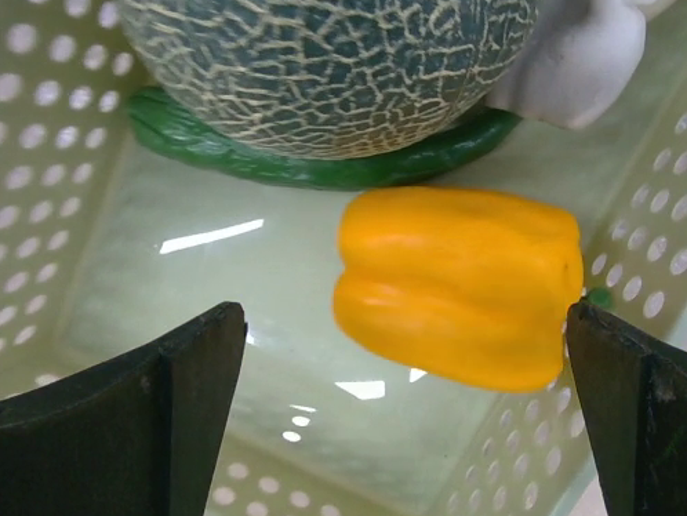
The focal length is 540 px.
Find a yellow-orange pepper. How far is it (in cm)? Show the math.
Pixel: (455, 283)
Edges: (432, 373), (477, 191)
Span in pixels = √((477 − 432)² + (373 − 191)²) = 187 px
Actual span ≈ 6.0 cm
Distance = focal length × actual span / span in pixels = 540 × 6.0 / 187 = 17.3 cm
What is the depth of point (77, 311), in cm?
24.0
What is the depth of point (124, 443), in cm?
8.7
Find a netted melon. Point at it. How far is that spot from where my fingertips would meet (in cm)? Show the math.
Where the fingertips would meet: pixel (405, 314), depth ≈ 15.0 cm
Netted melon: pixel (324, 15), depth ≈ 10.3 cm
Ahead = object depth − fingertip depth = 10.3 − 15.0 = -4.7 cm
Right of the fingertips ≈ -1.5 cm
Down from the fingertips ≈ -6.2 cm
Total distance = √(ahead² + right² + down²) = √((-4.7)² + (-1.5)² + (-6.2)²) = 7.9 cm
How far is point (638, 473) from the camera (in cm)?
10.4
